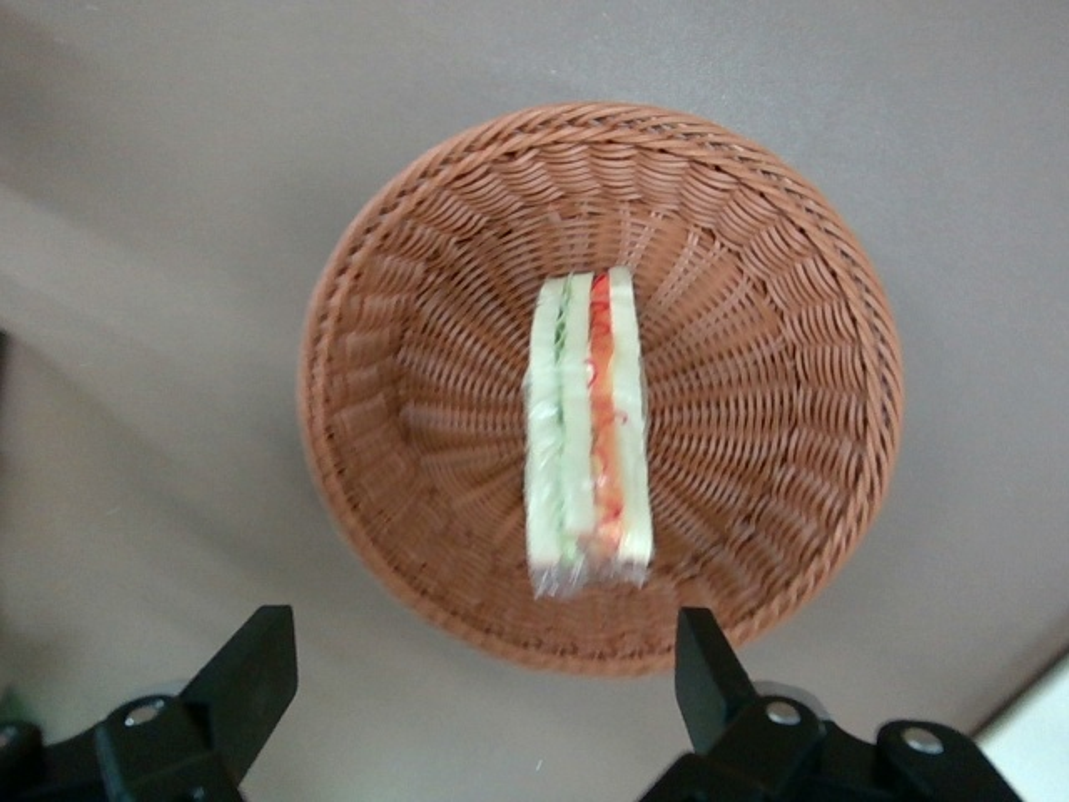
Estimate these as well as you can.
i wonder if the sandwich is wider than 1in
A: No
B: Yes
B

I'd like to know which is nearer the camera: the basket or the sandwich.
A: the sandwich
B: the basket
A

